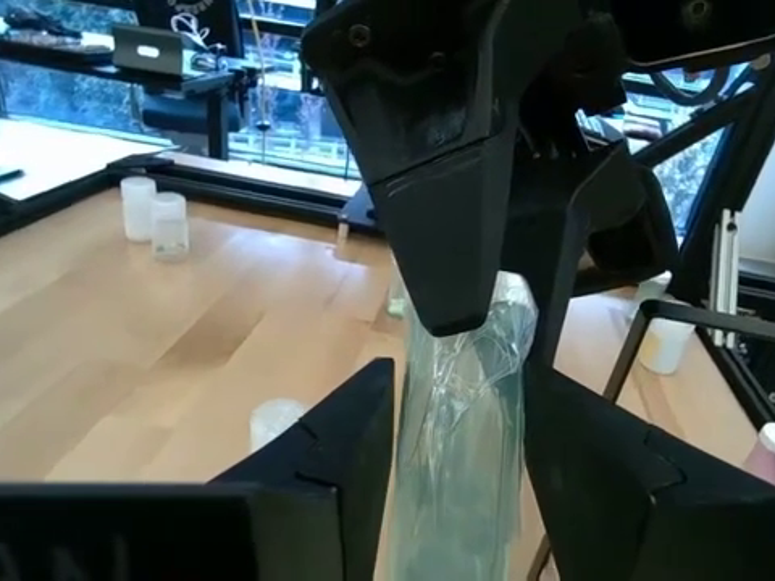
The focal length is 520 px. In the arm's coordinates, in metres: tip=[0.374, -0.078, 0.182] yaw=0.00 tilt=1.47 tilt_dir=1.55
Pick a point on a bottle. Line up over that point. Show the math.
Bottle: pixel (454, 402)
Where the gripper would land: (460, 386)
Gap right in the picture ≈ -0.003 m
Gap up in the picture ≈ -0.012 m
Picture right, in the arm's axes = (cos(yaw), sin(yaw)) = (cos(0.00), sin(0.00)) = (1.000, 0.000)
Picture up, in the arm's axes = (-sin(yaw), cos(yaw)) = (0.000, 1.000)
Move = gap right × picture right + gap up × picture up = -0.003 × (1.000, 0.000) + (-0.012) × (0.000, 1.000) = (-0.003, -0.012) m
New position = tip + move = (0.374, -0.078) + (-0.003, -0.012) = (0.371, -0.090) m
Length of the move = √((-0.003)² + (-0.012)²) = 0.012 m
Lined up before moving (within 0.02 m)? 0.012 < 0.02, so yes
